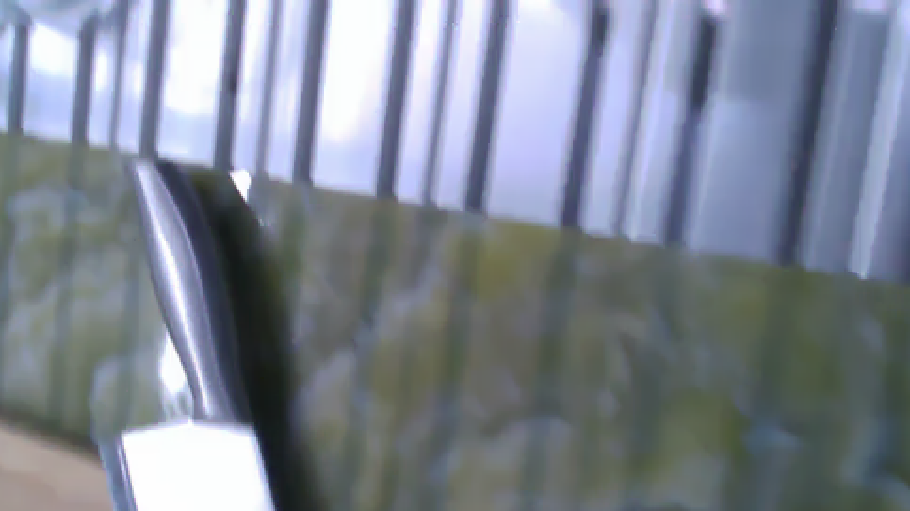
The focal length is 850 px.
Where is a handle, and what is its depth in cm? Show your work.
Position in the image: (181, 244)
Edge pixels: (161, 160), (221, 421)
Size in the image = √((221 − 161)² + (421 − 160)²) = 268 px
Real size ≈ 11.3 cm
Depth = focal length × real size ÷ size in the image = 850 × 11.3 ÷ 268 = 35.8 cm
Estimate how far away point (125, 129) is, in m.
0.395
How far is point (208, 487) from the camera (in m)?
0.368
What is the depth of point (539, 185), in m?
0.334
